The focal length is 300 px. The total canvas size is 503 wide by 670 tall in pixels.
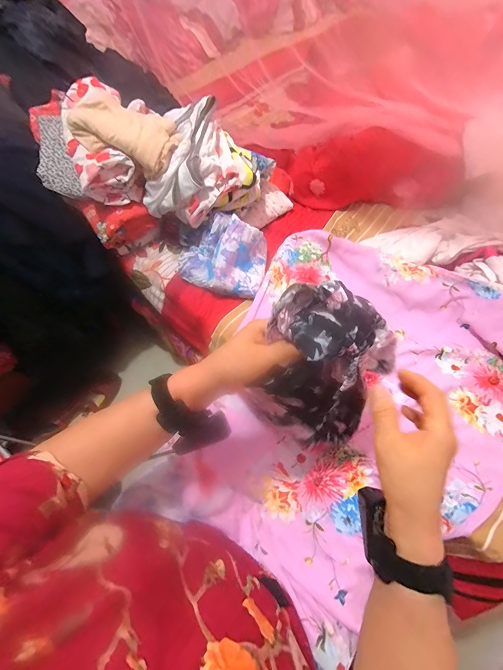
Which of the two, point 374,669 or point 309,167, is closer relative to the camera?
point 374,669

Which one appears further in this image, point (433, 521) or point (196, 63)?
point (196, 63)

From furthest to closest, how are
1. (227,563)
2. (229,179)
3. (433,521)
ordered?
(229,179), (227,563), (433,521)

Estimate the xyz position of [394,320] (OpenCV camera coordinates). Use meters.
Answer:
(0.292, -0.029, 0.607)

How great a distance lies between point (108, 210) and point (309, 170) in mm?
459

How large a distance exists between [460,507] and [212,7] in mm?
1768

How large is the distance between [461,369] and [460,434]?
0.12m

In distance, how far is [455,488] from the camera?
462 millimetres

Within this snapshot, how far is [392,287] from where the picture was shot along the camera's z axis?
0.63 metres

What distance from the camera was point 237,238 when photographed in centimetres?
60.3

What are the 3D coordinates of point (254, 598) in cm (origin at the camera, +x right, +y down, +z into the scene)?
(0.3, 27.7, 31.2)

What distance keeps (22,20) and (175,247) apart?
0.57m

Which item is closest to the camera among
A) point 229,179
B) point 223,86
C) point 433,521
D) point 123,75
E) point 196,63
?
point 433,521

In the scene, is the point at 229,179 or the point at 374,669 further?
the point at 229,179

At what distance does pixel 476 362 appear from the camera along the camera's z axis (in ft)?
1.82

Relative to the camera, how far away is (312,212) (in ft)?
2.45

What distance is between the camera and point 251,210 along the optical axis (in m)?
0.71

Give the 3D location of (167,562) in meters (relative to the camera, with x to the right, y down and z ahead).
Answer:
(-0.083, 0.225, 0.293)

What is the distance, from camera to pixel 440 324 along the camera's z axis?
1.958 feet

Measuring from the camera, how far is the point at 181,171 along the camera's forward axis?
553 mm

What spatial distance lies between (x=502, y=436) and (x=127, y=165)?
82.3 centimetres

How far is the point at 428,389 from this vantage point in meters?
0.29

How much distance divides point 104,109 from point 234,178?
29.8 cm
